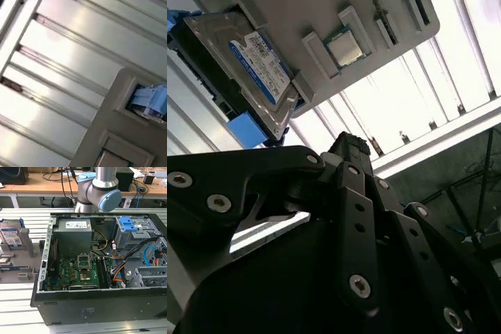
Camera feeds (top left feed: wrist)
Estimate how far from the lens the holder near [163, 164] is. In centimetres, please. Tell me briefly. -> I'd estimate 36.1 cm.
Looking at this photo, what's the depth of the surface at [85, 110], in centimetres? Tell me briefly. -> Somewhere near 37.2 cm.
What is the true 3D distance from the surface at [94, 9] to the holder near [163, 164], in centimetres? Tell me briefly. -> Approximately 18.9 cm.
